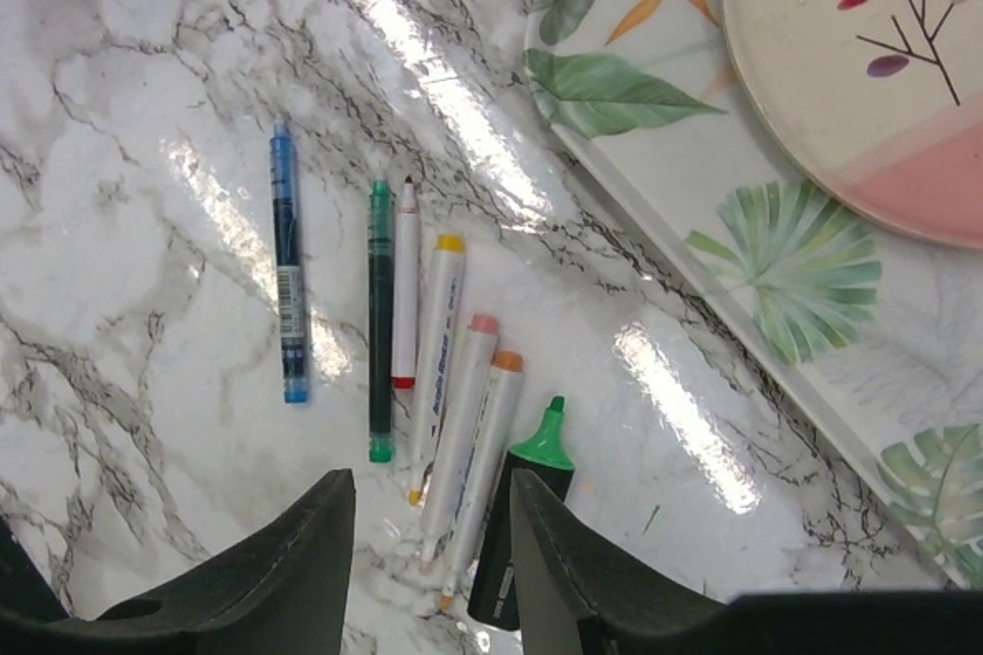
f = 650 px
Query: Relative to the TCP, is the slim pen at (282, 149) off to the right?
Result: No.
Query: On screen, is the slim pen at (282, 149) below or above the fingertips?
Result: The slim pen at (282, 149) appears above the fingertips in the image.
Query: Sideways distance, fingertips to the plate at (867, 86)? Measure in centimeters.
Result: Estimate: 15.2 centimeters right.
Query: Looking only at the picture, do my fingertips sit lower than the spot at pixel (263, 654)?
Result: No.
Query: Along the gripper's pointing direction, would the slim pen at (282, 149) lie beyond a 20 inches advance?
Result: No.
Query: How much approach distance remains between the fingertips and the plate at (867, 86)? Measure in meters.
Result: Around 0.148 meters to go.
